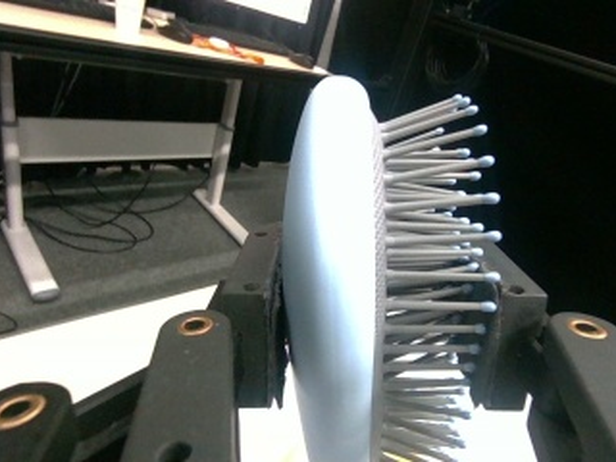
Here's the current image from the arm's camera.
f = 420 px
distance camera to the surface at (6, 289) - 124 centimeters
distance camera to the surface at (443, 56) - 136 centimeters
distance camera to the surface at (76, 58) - 82 centimeters
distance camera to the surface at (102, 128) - 146 centimeters
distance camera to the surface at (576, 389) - 6 centimeters
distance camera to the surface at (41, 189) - 168 centimeters
